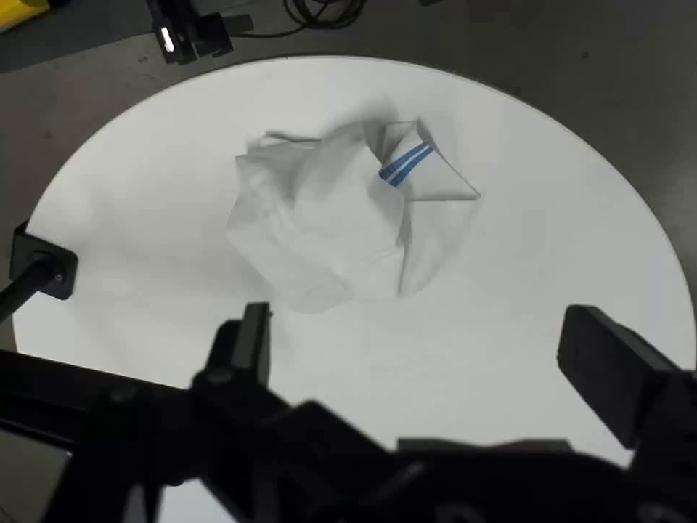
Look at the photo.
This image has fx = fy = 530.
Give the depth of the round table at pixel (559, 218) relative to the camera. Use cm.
Around 58.7 cm.
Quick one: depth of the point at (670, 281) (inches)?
Looks like 24.1 in.
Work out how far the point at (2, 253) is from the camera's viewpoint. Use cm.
Somewhere near 159.7 cm.
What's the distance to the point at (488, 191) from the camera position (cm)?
The camera is 58.0 cm from the point at (488, 191).
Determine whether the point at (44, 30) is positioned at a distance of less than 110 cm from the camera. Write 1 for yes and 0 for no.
1
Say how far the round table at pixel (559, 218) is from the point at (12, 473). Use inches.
Looks like 95.2 in.
